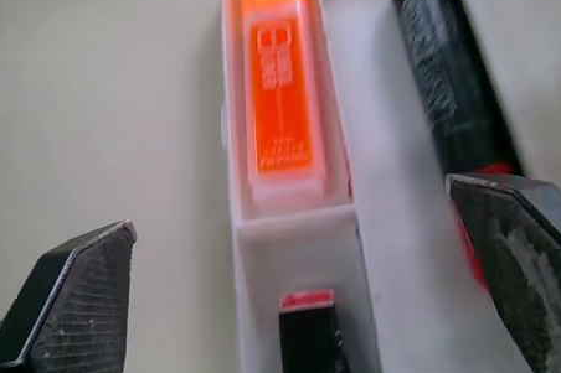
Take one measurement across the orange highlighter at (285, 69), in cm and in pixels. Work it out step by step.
True size ≈ 2.2 cm
Opposite edges: (246, 74), (313, 67)
Size in the image = √((313 - 246)² + (74 - 67)²) = 67 px
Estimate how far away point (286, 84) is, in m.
0.155
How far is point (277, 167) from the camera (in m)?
0.146
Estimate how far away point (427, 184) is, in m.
0.148
